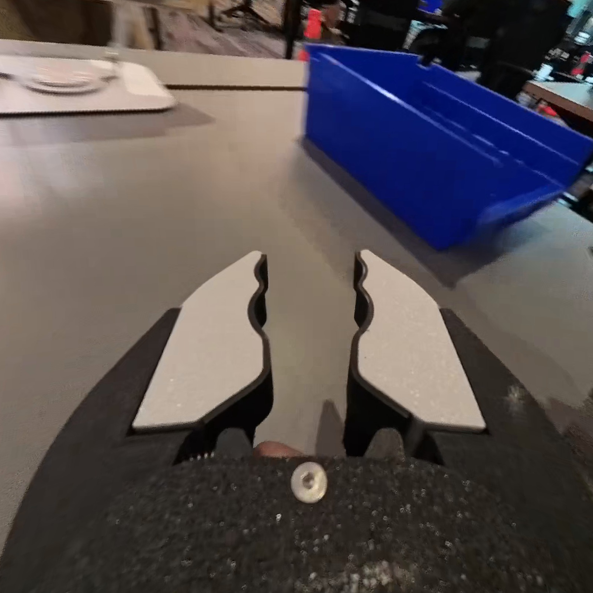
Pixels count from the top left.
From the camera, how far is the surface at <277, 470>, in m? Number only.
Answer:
0.053
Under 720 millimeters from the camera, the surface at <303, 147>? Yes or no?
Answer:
Yes
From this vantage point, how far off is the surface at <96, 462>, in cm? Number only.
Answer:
6.0
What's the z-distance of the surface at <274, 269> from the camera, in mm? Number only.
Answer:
244
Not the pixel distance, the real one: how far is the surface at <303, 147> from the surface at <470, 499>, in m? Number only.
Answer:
0.411
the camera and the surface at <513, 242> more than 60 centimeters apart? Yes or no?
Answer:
No
